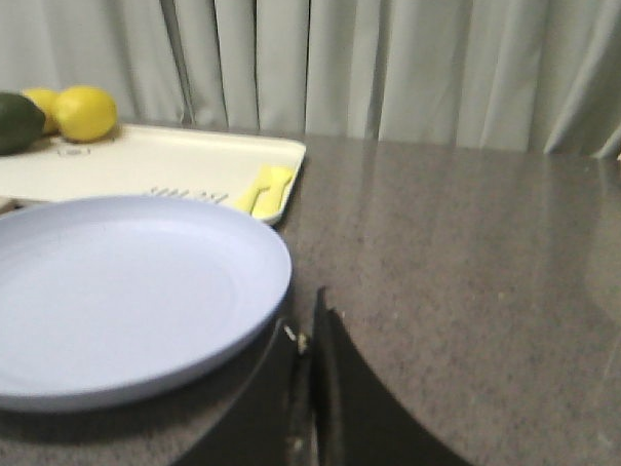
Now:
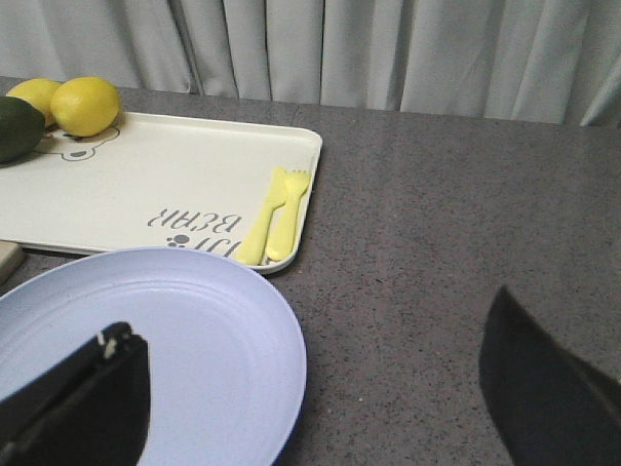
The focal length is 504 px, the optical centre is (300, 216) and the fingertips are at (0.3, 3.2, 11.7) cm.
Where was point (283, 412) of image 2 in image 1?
[269, 299]
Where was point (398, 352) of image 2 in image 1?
[379, 285]
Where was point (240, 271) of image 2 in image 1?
[230, 214]
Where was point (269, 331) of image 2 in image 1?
[257, 250]
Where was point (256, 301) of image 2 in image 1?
[243, 235]
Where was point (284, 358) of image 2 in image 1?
[271, 265]
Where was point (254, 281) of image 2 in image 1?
[242, 220]
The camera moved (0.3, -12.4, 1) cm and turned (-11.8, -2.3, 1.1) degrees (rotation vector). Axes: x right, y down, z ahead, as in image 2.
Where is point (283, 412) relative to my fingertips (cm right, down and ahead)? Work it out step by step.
Match in image 1: (269, 299)
Lens distortion: small
Without the rotation = (269, 299) rotated by (11.8, 2.3, -1.1) degrees = (290, 195)
Parallax in y = 195 - 412 = -217 px
Pixels from centre = 195 - 216 = -21 px
Depth = (focal length × move down - pixels from centre × move ahead) / parallax = (504 × (-12.4) - (-21) × 1) / (-217) = (-6249.6 - (-21)) / (-217) = -6228.6 / (-217) = 28.7 cm
Right of the camera = (x - centre x) × depth / focal length = (283 - 300) × 28.7 / 504 = -1.0 cm
Down from the camera = (y - centre y) × depth / focal length = (412 - 216) × 28.7 / 504 = 11.2 cm
From the fingertips = (right, down, depth) - fingertips = (-1.0, 11.2, 28.7) - (0.3, 3.2, 11.7) = (-1.3, 8.0, 17.0) cm
Between the fingers? no
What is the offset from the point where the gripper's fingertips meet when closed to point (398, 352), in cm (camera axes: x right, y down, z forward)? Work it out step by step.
Match in image 1: (379, 285)
Lens distortion: small
Without the rotation = (379, 285) rotated by (11.8, 2.3, -1.1) degrees = (400, 179)
Parallax in y = 179 - 352 = -173 px
Pixels from centre = 179 - 216 = -37 px
Depth = (focal length × move down - pixels from centre × move ahead) / parallax = (504 × (-12.4) - (-37) × 1) / (-173) = (-6249.6 - (-37)) / (-173) = -6212.6 / (-173) = 35.9 cm
Right of the camera = (x - centre x) × depth / focal length = (398 - 300) × 35.9 / 504 = 7.0 cm
Down from the camera = (y - centre y) × depth / focal length = (352 - 216) × 35.9 / 504 = 9.7 cm
From the fingertips = (right, down, depth) - fingertips = (7.0, 9.7, 35.9) - (0.3, 3.2, 11.7) = (6.7, 6.5, 24.2) cm
Between the fingers? no
